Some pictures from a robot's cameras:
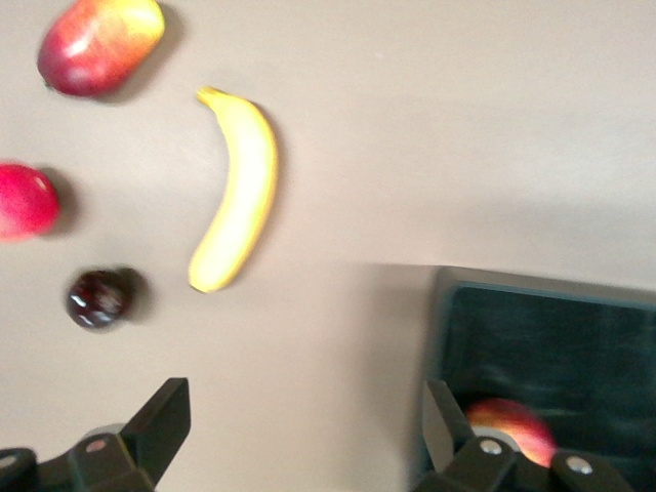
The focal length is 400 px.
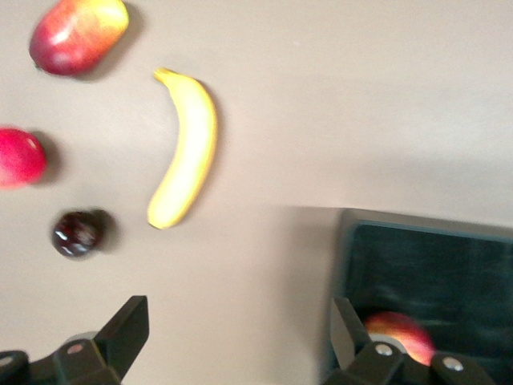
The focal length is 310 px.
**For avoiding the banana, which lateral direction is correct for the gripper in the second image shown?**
Right

